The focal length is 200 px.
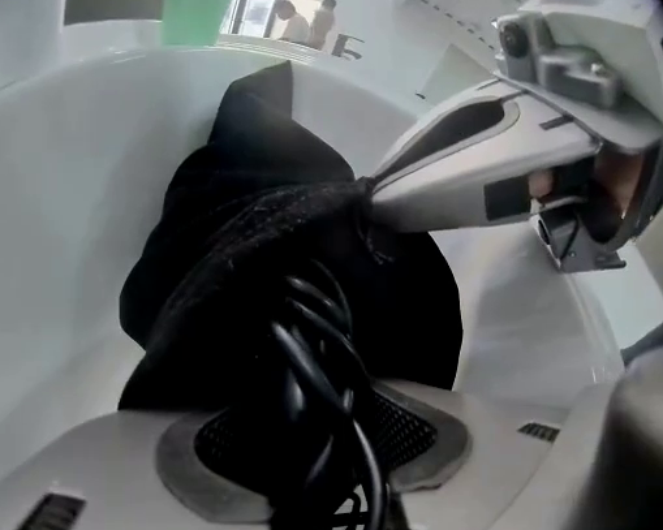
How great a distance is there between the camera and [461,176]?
0.062 meters

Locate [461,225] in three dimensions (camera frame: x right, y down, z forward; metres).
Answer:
(0.055, -0.017, 0.076)

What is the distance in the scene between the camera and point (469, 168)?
6.1 cm

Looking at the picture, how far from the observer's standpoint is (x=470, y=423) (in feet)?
0.160

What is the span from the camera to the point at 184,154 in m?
0.120

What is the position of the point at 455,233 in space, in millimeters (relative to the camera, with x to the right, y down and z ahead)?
(125, -32, 184)

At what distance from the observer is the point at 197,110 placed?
0.371 ft

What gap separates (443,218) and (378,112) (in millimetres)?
165

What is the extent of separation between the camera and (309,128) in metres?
0.185

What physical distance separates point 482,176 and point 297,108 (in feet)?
0.637

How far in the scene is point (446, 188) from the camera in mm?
67

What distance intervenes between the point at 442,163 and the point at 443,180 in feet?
0.034

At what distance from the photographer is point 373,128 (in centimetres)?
18.2

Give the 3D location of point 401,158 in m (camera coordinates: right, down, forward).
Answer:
(0.038, -0.057, 0.097)

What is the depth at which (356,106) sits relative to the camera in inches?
6.68
